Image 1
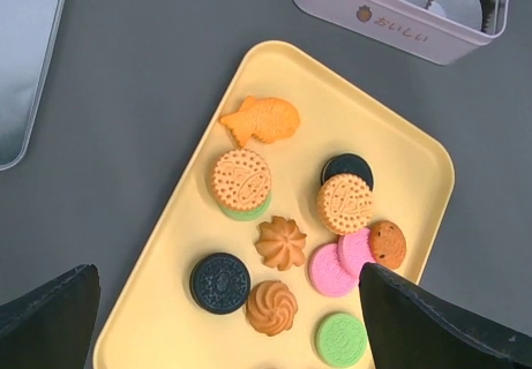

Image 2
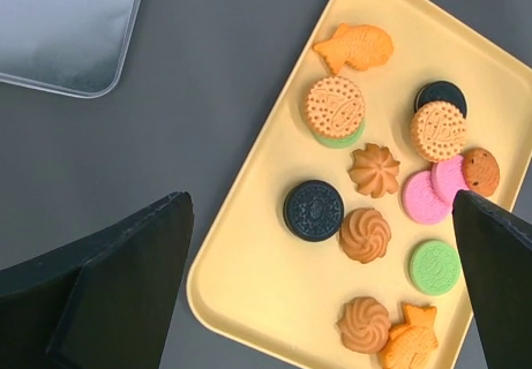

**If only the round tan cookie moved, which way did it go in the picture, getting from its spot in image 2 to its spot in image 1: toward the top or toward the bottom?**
toward the bottom

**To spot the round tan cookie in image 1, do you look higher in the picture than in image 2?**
no

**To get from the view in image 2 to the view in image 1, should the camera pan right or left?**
right

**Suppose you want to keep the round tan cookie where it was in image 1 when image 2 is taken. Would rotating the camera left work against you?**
yes

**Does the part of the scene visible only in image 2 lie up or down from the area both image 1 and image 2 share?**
down

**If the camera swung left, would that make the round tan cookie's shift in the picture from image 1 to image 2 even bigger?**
yes

